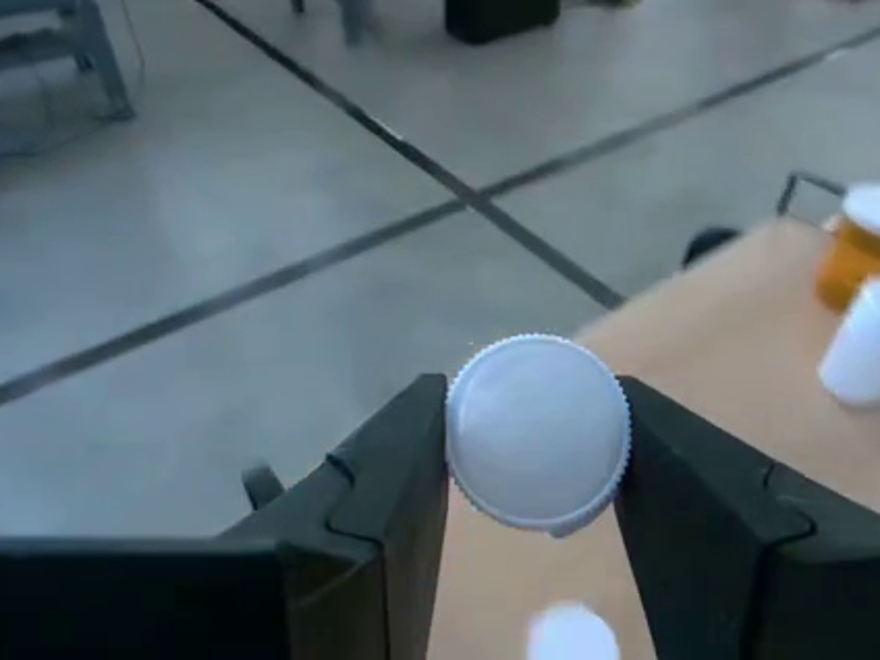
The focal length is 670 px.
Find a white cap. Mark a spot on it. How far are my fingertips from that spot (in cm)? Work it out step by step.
Where the fingertips would meet: pixel (539, 409), depth ≈ 11.0 cm
White cap: pixel (536, 401), depth ≈ 9.1 cm
Forward = object depth - fingertip depth = 9.1 - 11.0 = -1.9 cm
Right of the fingertips ≈ -0.2 cm
Down from the fingertips ≈ -0.4 cm
Total distance = √(forward² + right² + down²) = √((-1.9)² + (-0.2)² + (-0.4)²) = 2.0 cm
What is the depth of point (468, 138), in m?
2.67
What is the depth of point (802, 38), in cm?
354.0
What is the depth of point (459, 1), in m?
3.35
